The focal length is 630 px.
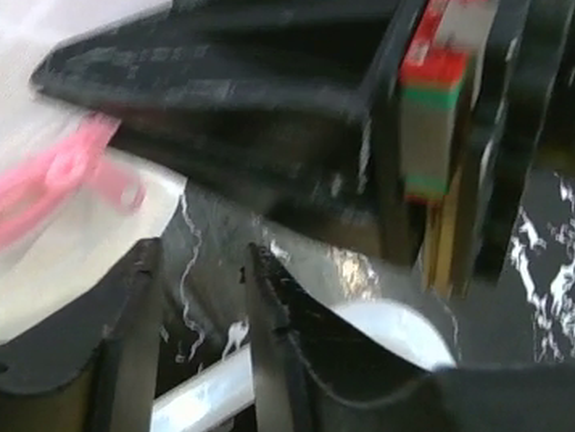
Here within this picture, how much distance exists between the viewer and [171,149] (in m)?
0.13

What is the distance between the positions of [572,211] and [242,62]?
0.35m

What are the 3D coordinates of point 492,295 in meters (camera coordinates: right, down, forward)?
(0.119, 0.046, 0.390)

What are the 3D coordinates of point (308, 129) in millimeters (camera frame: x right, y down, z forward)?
(3, -14, 105)

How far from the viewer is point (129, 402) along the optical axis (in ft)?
0.30

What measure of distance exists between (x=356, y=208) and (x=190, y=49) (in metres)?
0.05

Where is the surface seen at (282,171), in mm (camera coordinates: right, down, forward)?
(-1, -8, 119)

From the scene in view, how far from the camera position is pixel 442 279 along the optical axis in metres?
0.13

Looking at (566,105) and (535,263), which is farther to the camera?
(535,263)

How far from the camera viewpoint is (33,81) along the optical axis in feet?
0.44

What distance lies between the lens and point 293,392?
0.07 metres

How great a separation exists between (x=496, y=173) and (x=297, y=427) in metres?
0.06

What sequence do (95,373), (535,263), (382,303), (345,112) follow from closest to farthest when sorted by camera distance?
(95,373) → (345,112) → (382,303) → (535,263)

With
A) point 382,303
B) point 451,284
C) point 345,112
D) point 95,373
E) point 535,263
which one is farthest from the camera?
point 535,263

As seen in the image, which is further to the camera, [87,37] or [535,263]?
[535,263]

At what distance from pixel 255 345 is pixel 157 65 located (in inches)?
2.38

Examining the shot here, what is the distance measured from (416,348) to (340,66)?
5.82 inches

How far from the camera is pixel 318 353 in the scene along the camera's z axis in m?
0.09

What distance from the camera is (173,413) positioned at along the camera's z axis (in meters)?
0.20

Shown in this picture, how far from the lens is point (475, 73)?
89 mm

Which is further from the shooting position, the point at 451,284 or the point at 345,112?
the point at 451,284

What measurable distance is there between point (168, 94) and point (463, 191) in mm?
58

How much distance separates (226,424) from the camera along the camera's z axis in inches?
8.48
